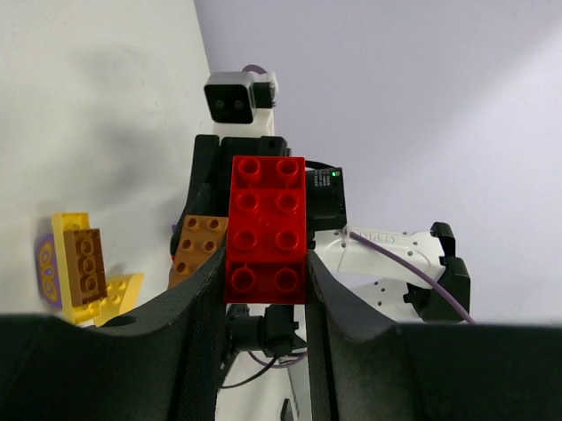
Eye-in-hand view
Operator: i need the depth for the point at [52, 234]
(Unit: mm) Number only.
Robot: 299
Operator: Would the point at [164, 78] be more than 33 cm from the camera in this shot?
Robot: yes
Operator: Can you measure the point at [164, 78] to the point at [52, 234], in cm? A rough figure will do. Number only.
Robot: 34
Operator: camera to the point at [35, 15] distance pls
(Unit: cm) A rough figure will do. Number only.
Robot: 33
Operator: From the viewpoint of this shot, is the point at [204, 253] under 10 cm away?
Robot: no
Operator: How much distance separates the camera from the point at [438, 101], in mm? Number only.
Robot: 722
